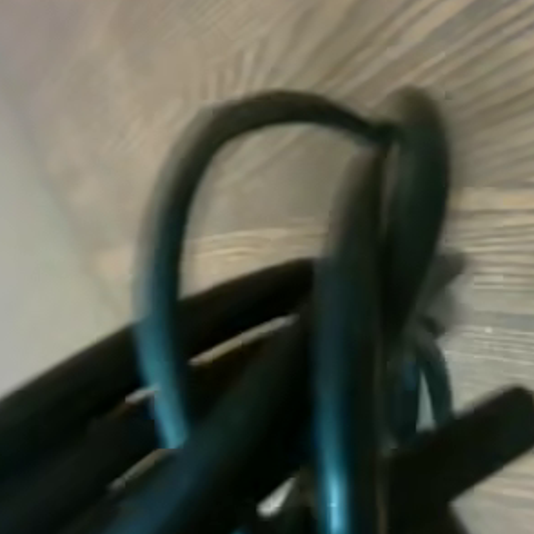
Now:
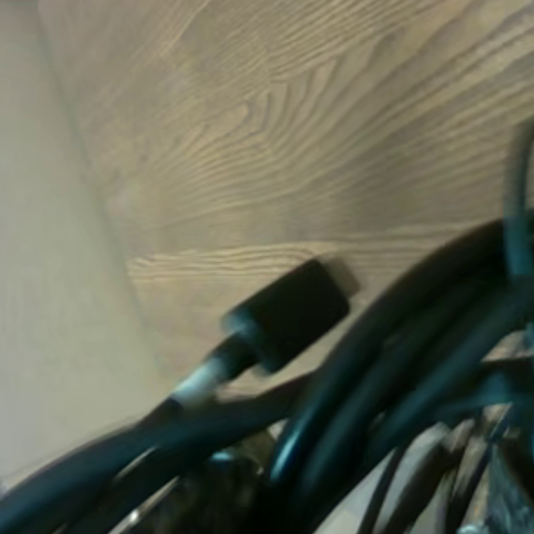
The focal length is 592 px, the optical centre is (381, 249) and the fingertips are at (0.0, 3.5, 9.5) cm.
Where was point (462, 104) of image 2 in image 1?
[388, 78]
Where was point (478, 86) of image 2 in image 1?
[401, 57]
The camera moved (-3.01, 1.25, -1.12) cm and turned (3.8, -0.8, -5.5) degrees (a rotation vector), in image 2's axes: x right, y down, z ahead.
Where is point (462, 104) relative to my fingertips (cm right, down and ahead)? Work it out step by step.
Match in image 1: (388, 78)
Lens distortion: small
Without the rotation = (388, 78) rotated by (-3.8, 0.8, 5.5) degrees = (410, 121)
Disparity in x = 410 − 462 = -52 px
Pixels from centre = 410 − 381 = 29 px
Depth = (focal length × move right − pixels from centre × move ahead) / disparity = (592 × (-3.01) − 29 × (-1.12)) / (-52) = (-1781.92 − (-32.48)) / (-52) = -1749.44 / (-52) = 33.6 cm
Right of the camera = (x − centre x) × depth / focal length = (462 − 381) × 33.6 / 592 = 4.6 cm
Down from the camera = (y − centre y) × depth / focal length = (104 − 249) × 33.6 / 592 = -8.2 cm
Offset = (right, down, depth) − fingertips = (4.6, -8.2, 33.6) − (0.0, 3.5, 9.5) = (4.6, -11.7, 24.1) cm
Would the fingertips close on that exact spot? no
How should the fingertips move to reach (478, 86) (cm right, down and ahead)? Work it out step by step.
Match in image 1: (401, 57)
Lens distortion: small
Without the rotation = (401, 57) rotated by (-3.8, 0.8, 5.5) degrees = (425, 102)
Disparity in x = 425 − 478 = -53 px
Pixels from centre = 425 − 381 = 44 px
Depth = (focal length × move right − pixels from centre × move ahead) / disparity = (592 × (-3.01) − 44 × (-1.12)) / (-53) = (-1781.92 − (-49.28)) / (-53) = -1732.64 / (-53) = 32.7 cm
Right of the camera = (x − centre x) × depth / focal length = (478 − 381) × 32.7 / 592 = 5.4 cm
Down from the camera = (y − centre y) × depth / focal length = (86 − 249) × 32.7 / 592 = -9.0 cm
Offset = (right, down, depth) − fingertips = (5.4, -9.0, 32.7) − (0.0, 3.5, 9.5) = (5.4, -12.5, 23.2) cm
Would the fingertips close on that exact spot? no
